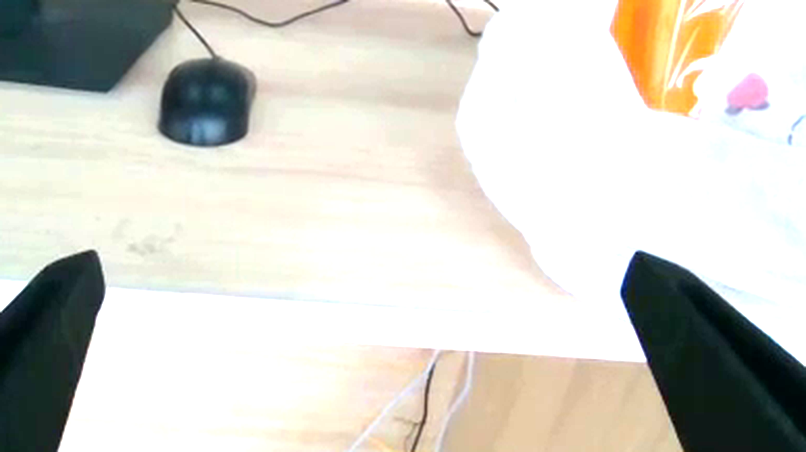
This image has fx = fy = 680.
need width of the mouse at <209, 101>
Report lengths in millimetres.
49

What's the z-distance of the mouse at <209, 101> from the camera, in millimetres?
370

